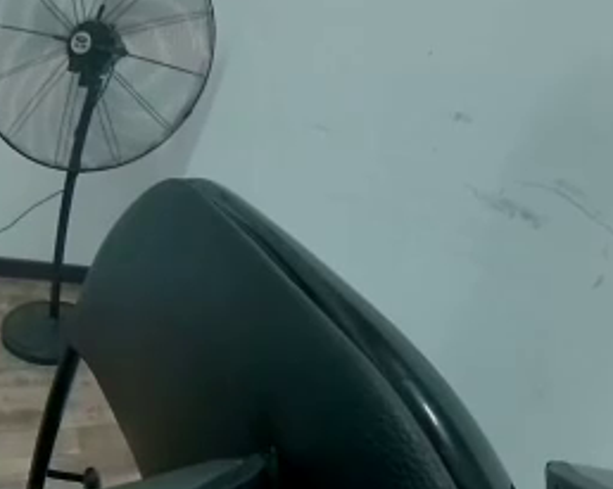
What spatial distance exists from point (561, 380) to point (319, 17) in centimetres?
80.7

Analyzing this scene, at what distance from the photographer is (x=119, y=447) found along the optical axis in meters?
0.98

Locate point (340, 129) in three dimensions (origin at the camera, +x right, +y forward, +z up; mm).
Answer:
(51, 583, 188)

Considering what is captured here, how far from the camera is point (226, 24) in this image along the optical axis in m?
1.32

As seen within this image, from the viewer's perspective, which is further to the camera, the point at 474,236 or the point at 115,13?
the point at 115,13

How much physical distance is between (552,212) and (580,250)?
0.05 m

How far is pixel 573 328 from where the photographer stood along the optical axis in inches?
9.89

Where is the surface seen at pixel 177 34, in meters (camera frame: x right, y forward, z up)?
(-0.427, 1.093, 0.660)

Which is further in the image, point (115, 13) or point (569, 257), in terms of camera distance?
point (115, 13)

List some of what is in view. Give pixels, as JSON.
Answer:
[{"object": "backrest", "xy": [331, 478]}]

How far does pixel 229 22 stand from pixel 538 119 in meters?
1.33

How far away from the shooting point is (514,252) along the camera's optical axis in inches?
12.34

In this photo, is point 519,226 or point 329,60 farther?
point 329,60

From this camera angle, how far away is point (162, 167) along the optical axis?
1.54 metres

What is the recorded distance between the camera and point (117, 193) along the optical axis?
1.67 m

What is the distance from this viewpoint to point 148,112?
115.2 cm

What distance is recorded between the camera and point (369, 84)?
549mm

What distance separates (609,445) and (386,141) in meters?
0.45
